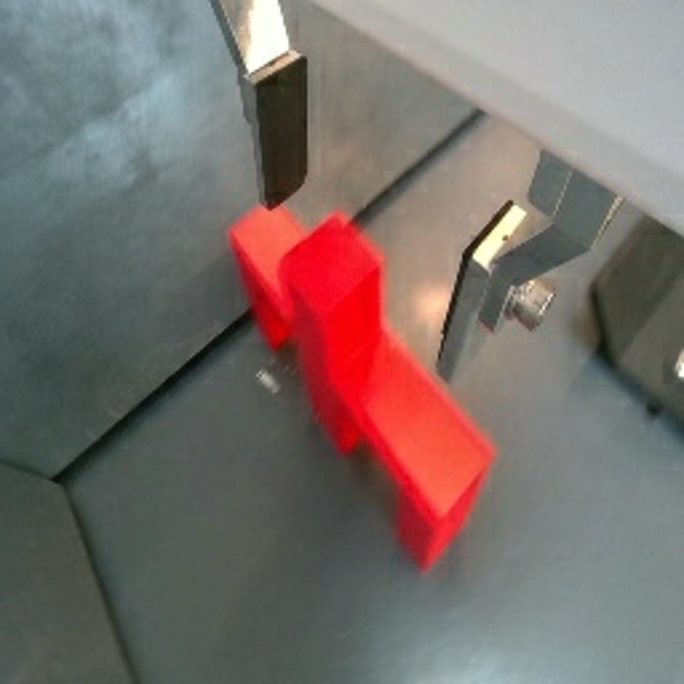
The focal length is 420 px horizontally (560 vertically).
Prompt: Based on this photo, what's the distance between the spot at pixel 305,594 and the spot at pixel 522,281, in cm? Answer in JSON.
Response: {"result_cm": 16.1}

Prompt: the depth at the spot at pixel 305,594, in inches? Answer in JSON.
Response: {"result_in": 8.2}

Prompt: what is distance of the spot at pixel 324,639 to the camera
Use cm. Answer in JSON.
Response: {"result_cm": 19.9}

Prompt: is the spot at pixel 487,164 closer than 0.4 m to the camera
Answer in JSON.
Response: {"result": true}

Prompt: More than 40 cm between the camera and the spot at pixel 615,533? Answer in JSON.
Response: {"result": false}

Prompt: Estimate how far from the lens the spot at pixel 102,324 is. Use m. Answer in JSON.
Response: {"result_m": 0.247}

